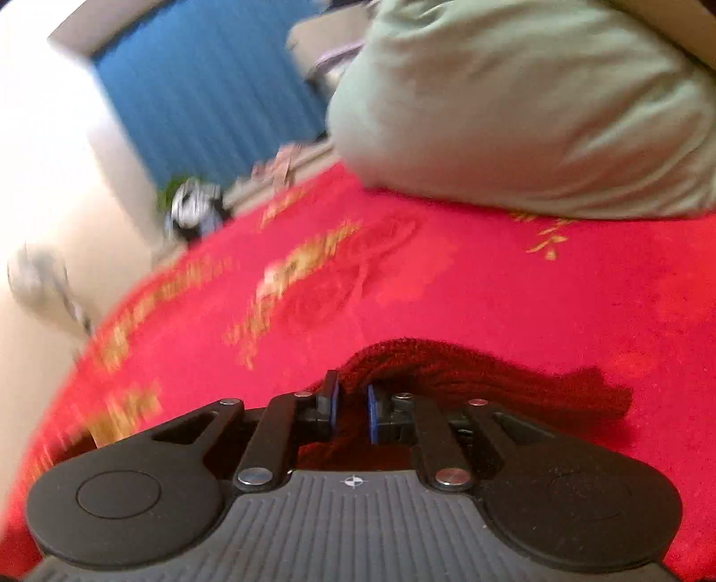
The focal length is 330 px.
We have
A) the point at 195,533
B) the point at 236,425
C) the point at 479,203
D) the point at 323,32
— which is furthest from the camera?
the point at 323,32

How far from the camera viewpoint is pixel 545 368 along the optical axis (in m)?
0.21

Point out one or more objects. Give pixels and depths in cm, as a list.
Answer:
- pillow (528,112): 27.8 cm
- curtain (215,81): 182.7 cm

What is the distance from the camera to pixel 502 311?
284mm

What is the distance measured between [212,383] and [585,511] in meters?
0.42

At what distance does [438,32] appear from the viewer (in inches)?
10.61

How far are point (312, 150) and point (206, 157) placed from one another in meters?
0.87

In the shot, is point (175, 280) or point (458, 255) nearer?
point (458, 255)

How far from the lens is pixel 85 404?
54.3 centimetres

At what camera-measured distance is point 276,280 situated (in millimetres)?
576

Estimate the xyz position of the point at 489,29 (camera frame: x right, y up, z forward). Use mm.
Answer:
(138, 277, 238)

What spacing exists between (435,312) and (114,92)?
2.78 metres

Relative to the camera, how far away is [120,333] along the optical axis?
2.746 feet

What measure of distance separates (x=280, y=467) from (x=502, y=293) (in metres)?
0.29

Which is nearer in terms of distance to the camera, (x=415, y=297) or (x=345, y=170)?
(x=415, y=297)

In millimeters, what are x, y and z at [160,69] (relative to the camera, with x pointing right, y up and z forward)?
(-1389, 1660, 1677)

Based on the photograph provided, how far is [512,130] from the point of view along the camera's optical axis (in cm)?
30.6

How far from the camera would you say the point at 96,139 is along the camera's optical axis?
1429 mm
